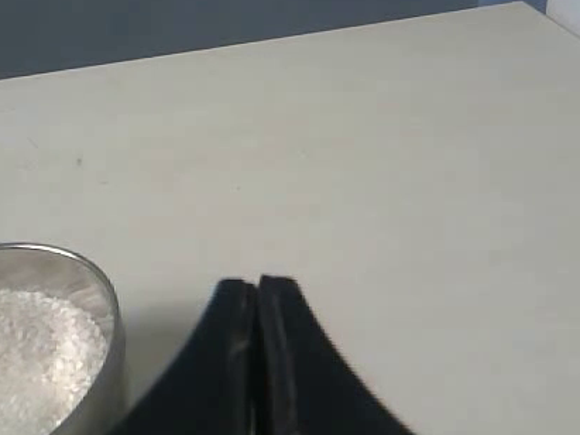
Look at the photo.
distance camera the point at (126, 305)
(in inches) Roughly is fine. 15 in.
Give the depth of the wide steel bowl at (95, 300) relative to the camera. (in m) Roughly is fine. 0.31 m.
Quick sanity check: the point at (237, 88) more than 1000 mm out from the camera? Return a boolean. False
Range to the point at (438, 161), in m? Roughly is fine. 0.47 m.
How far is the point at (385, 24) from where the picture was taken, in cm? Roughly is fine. 66 cm.
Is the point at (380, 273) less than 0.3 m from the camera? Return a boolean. False
